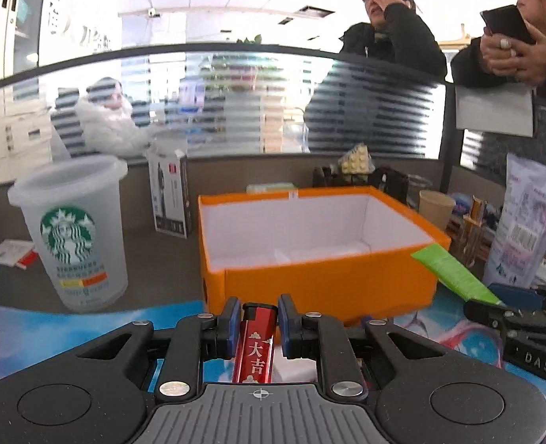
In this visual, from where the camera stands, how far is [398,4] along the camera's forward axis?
0.61 m

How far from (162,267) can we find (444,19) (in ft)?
16.77

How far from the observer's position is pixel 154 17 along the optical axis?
147.69 inches

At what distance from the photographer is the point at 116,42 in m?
3.49

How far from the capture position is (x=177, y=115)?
1.664 feet

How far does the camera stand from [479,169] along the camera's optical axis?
24.33 inches

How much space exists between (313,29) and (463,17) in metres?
2.72

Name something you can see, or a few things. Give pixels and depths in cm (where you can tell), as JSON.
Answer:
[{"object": "orange box", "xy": [320, 286], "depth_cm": 28.0}, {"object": "glass partition", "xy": [222, 107]}]

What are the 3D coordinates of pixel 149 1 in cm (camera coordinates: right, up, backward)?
(-178.5, 328.2, -317.7)

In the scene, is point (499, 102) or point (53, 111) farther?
point (499, 102)

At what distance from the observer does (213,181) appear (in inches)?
22.32

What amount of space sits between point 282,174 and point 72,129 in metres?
0.44

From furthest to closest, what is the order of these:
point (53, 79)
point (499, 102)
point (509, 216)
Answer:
point (499, 102) → point (53, 79) → point (509, 216)

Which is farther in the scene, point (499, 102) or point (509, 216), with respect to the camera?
point (499, 102)

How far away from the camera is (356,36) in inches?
32.10

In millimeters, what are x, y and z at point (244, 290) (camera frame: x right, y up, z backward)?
(-26, -62, -262)

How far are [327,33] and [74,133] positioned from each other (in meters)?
5.49

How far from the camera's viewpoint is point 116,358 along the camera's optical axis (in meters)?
0.07
